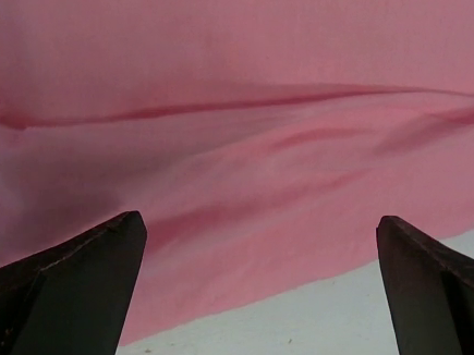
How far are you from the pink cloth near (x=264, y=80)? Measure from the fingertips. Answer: 71 mm.
